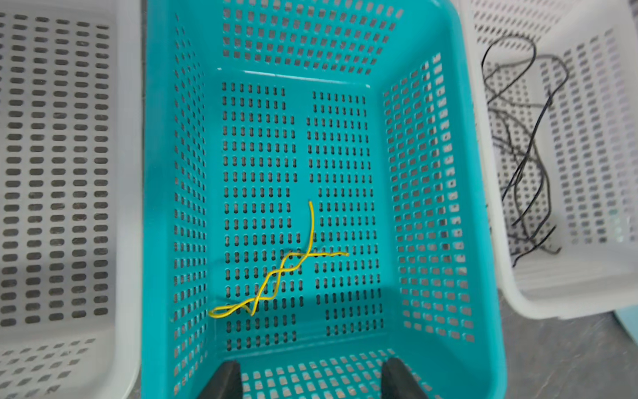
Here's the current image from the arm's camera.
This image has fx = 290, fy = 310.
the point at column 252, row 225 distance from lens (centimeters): 29.3
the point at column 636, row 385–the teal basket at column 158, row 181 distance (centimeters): 65.6
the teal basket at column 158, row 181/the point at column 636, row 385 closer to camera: teal basket at column 158, row 181
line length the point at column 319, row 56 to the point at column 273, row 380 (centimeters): 29.7
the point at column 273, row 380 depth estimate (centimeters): 24.2
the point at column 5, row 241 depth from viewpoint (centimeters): 22.4
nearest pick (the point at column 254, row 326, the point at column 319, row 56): point at column 254, row 326
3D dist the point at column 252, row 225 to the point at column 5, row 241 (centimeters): 19.9
